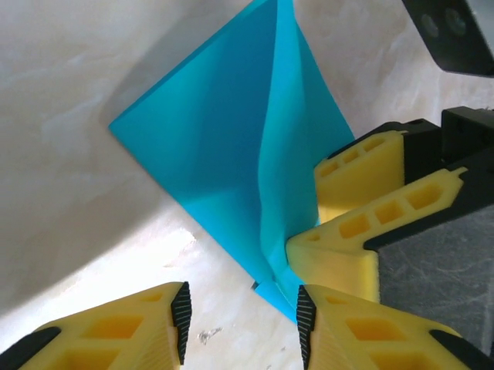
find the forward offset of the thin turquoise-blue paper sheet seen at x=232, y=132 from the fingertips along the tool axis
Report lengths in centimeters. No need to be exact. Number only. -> 5
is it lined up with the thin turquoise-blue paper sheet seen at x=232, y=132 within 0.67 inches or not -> no
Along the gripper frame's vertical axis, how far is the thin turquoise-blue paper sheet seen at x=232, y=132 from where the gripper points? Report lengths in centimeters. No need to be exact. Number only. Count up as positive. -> 4
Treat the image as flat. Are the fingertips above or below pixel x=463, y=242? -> below
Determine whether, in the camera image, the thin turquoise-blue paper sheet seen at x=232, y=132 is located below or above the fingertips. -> above
